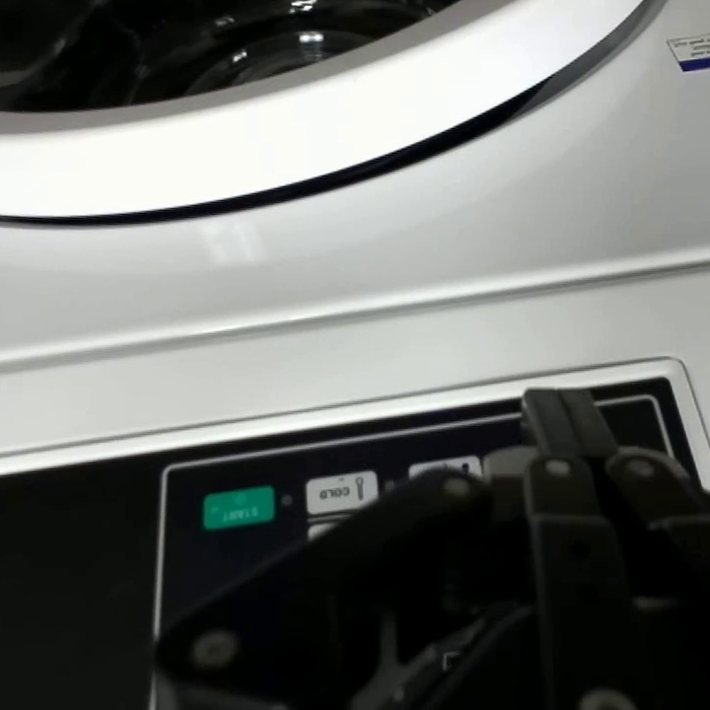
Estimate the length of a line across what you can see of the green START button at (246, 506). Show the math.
Real span ~ 2.4 cm
Edge pixels: (202, 514), (274, 502)
Apparent span = sqrt((274 - 202)**2 + (514 - 502)**2) = 73 px
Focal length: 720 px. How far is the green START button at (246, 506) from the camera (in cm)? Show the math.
Depth = focal length * real span / apparent span = 720 * 2.4 / 73 = 23.7 cm
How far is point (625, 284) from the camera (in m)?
0.270
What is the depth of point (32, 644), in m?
0.219
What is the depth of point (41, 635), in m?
0.220
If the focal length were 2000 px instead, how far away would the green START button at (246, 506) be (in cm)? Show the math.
Depth = focal length * real span / apparent span = 2000 * 2.4 / 73 = 65.8 cm
